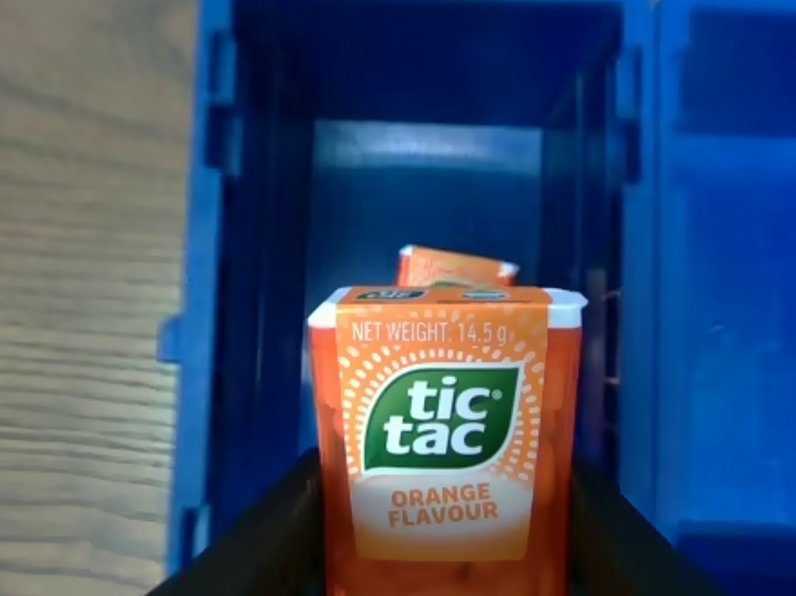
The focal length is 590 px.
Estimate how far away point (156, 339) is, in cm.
20.6
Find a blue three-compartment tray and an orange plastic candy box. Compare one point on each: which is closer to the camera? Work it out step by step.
Blue three-compartment tray: pixel (729, 153), depth ≈ 21.0 cm
Orange plastic candy box: pixel (443, 361), depth ≈ 7.5 cm
Depths: 7.5 < 21.0
Answer: orange plastic candy box
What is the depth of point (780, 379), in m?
0.205
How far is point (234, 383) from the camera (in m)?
0.136
